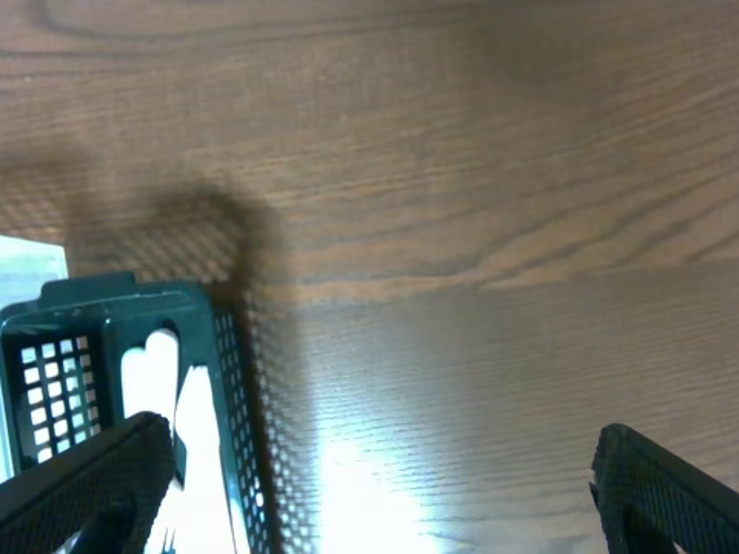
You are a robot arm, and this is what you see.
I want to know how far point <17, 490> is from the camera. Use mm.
Looks like 68 mm.
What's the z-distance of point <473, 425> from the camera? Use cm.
I'd say 35.3 cm.
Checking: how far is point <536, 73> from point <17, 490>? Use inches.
About 14.4 in apart.
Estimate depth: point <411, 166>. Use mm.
Its depth is about 353 mm.
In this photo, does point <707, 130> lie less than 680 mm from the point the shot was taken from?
yes
